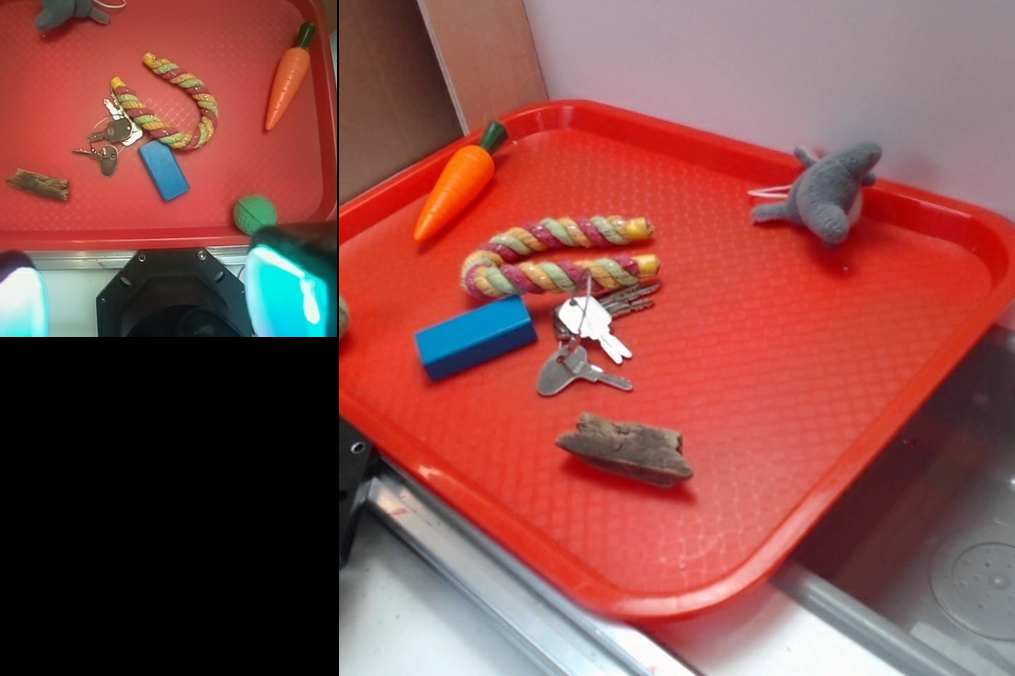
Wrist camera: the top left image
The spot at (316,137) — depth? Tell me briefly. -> 32 cm or so.
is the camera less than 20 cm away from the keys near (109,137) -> no
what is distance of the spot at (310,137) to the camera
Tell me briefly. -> Roughly 32 cm from the viewpoint.
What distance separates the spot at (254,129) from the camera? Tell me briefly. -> Roughly 31 cm from the viewpoint.
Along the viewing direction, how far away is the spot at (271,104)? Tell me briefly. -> Approximately 31 cm.
